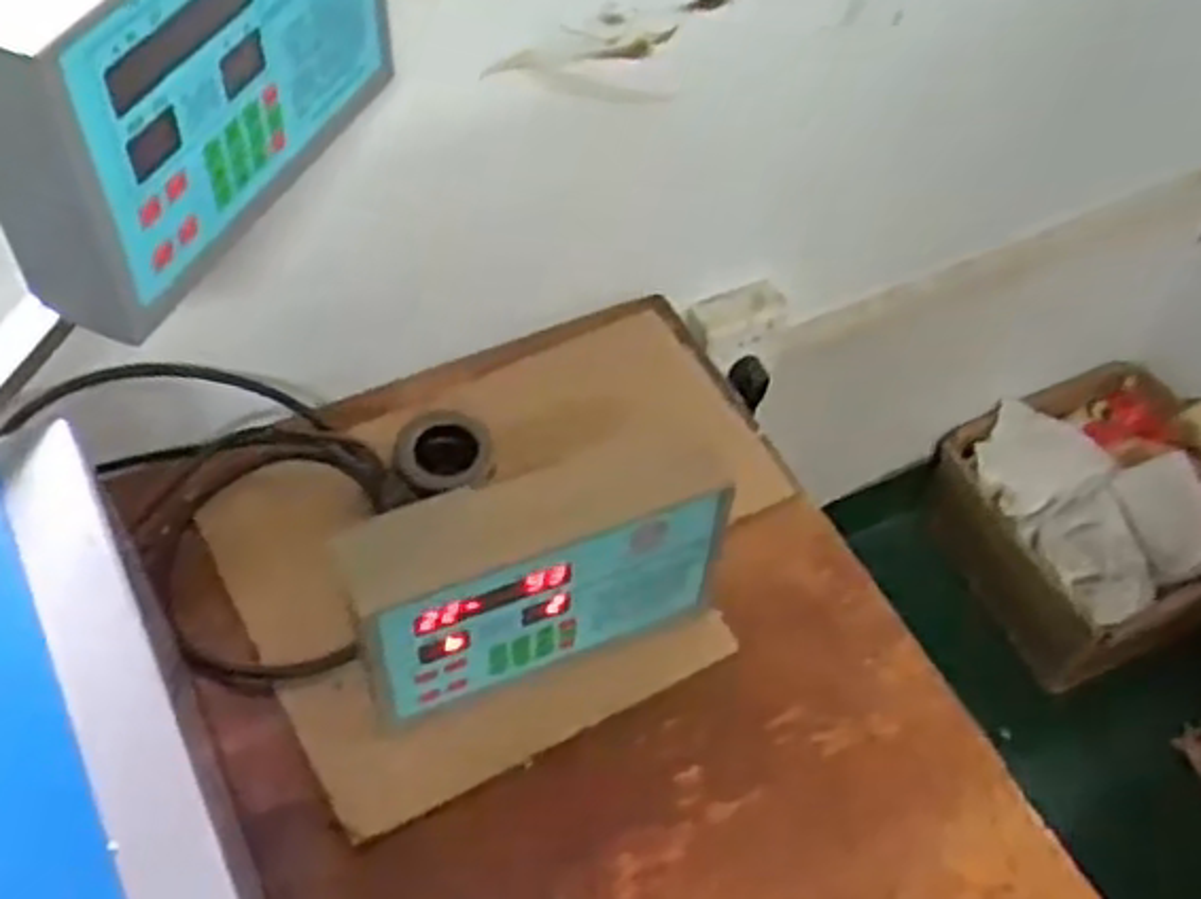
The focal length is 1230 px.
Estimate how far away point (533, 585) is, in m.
0.709
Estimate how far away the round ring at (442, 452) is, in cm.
83.4
